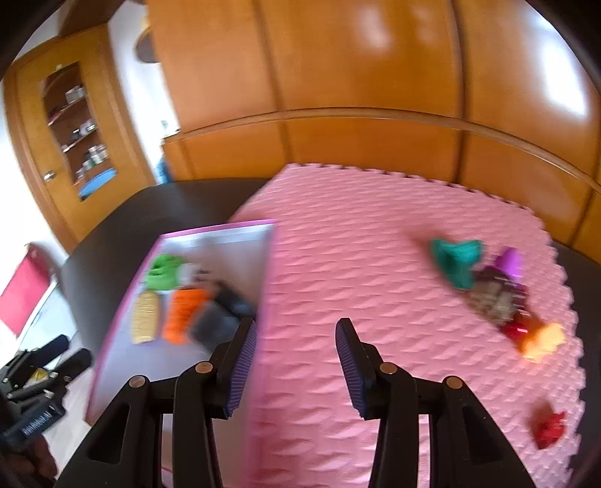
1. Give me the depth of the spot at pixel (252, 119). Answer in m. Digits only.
0.479
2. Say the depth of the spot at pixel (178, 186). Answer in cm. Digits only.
69.1
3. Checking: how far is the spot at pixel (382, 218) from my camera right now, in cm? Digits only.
32.1
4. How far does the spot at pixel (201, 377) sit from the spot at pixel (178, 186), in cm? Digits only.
77.9
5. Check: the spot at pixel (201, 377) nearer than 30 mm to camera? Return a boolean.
false
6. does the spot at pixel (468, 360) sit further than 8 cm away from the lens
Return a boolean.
true
